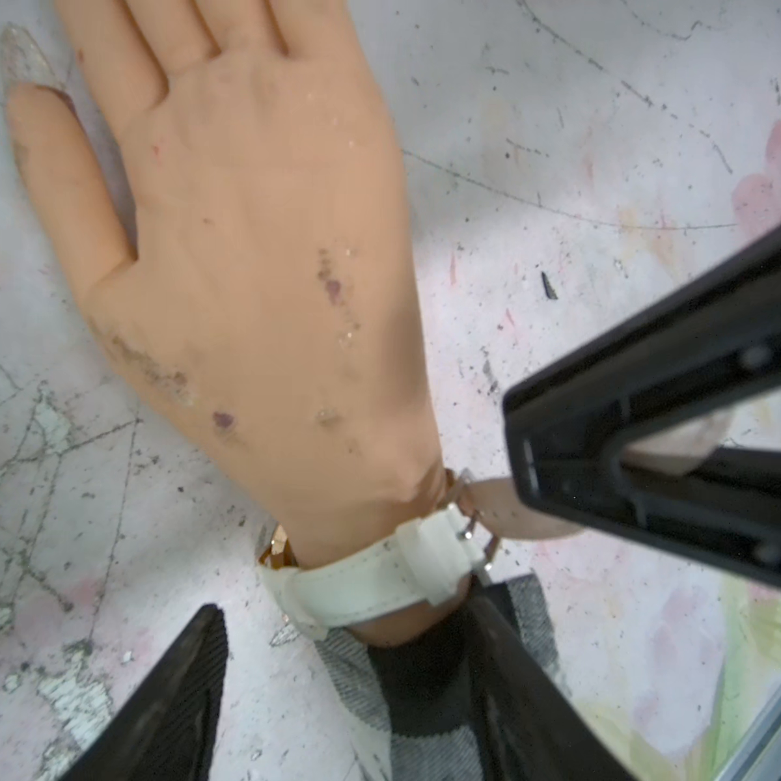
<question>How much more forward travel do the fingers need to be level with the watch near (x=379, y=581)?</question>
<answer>0.007 m</answer>
